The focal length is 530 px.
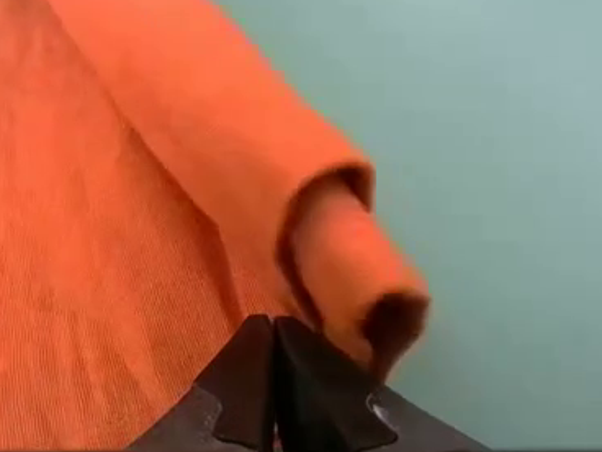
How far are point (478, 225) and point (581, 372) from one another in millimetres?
43

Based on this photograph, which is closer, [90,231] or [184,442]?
[184,442]

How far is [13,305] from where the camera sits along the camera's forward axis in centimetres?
13.6

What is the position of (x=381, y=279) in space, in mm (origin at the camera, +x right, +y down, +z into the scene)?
(15, 10, 103)

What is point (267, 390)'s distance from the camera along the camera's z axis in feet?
0.246

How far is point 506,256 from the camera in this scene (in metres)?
0.145

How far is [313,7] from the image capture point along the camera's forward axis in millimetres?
201

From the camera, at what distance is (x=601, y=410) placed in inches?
4.92

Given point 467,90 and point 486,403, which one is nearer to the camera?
point 486,403

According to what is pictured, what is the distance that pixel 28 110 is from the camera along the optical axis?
17.1 cm

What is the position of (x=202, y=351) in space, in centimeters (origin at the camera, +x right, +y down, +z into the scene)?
(-2.4, 3.1, 12.6)

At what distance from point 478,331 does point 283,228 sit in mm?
57

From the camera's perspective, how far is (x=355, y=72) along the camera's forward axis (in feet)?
0.601

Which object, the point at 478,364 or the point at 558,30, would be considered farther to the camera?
the point at 558,30

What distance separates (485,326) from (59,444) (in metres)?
0.108

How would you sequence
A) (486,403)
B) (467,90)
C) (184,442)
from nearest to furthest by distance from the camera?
(184,442), (486,403), (467,90)

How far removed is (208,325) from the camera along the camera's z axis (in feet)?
0.426

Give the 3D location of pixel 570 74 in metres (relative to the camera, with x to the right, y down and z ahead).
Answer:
(0.080, -0.045, 0.175)

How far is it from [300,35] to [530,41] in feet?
0.245

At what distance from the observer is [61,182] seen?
0.511 feet

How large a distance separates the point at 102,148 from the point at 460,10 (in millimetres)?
130

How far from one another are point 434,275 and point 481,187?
0.100ft

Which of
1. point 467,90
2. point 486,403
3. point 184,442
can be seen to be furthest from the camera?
point 467,90
